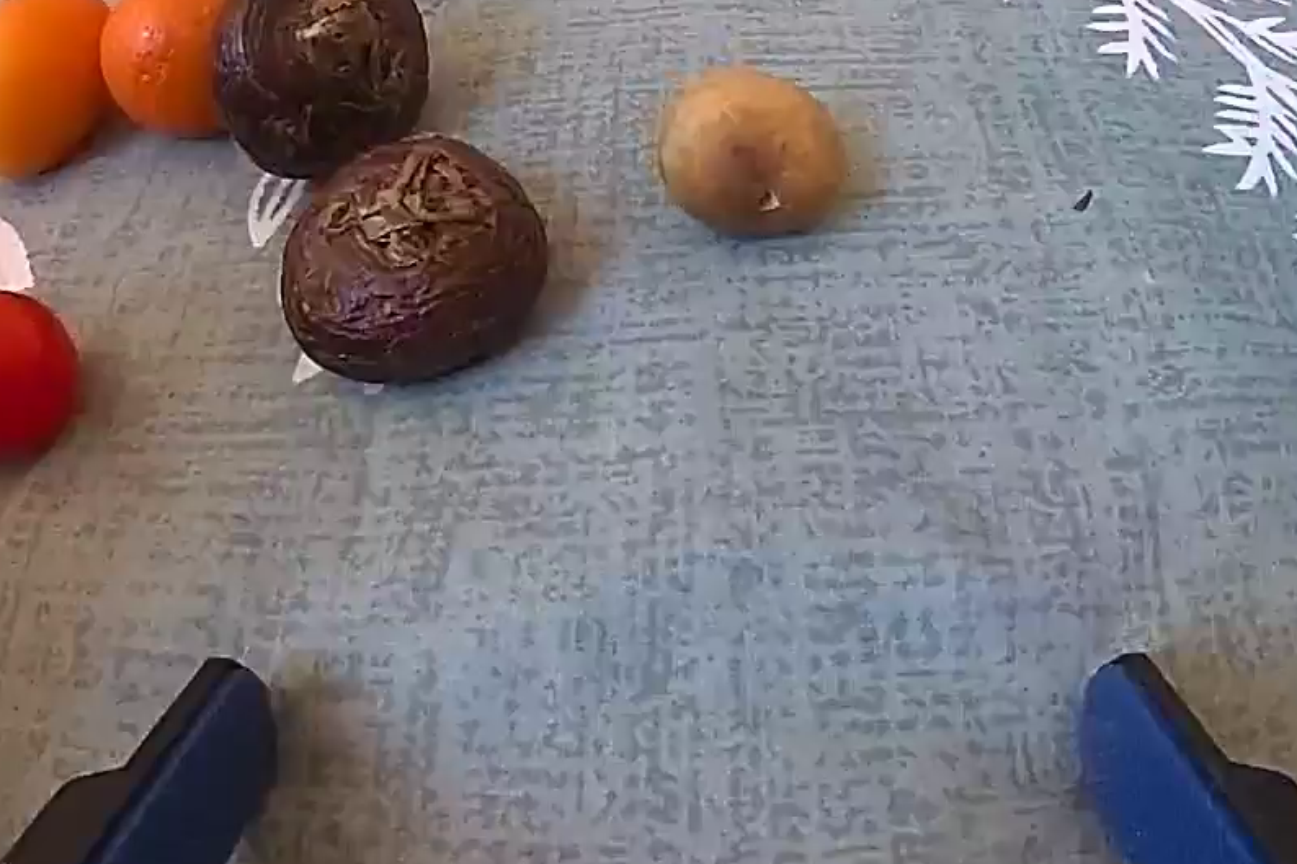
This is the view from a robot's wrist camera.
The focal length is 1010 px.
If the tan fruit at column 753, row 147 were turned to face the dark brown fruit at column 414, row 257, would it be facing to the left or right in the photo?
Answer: Left
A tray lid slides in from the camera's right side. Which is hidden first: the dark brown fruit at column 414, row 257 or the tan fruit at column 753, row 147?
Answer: The tan fruit
